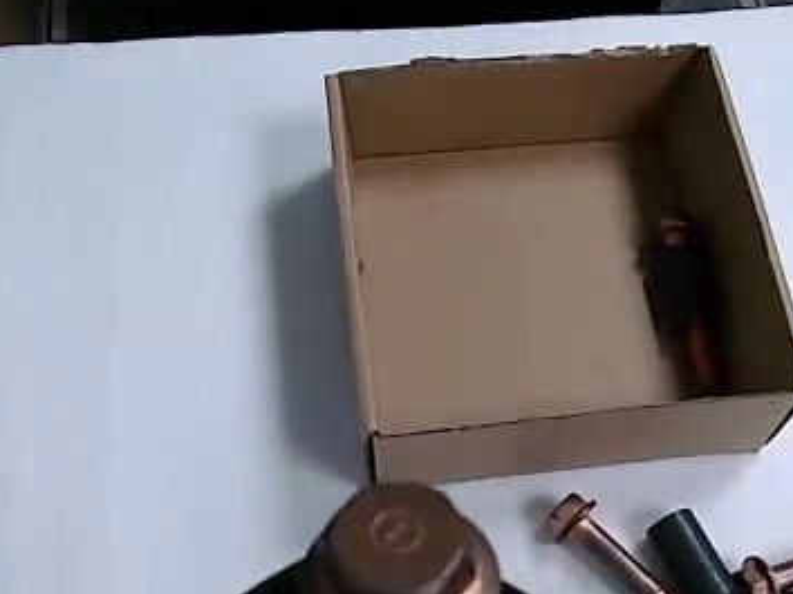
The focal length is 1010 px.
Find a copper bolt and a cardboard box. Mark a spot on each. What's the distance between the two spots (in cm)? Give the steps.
Copper bolt: pixel (402, 570), depth ~ 10.4 cm
Cardboard box: pixel (558, 427), depth ~ 33.0 cm
Gap across the image ~ 4.7 cm
Depth gap = 33.0 - 10.4 = 22.6 cm
Distance = sqrt(gap across the image**2 + depth gap**2) = sqrt(4.7**2 + 22.6**2) = 23.1 cm
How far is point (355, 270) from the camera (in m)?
0.341
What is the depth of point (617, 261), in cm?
40.1
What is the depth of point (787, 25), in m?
0.455
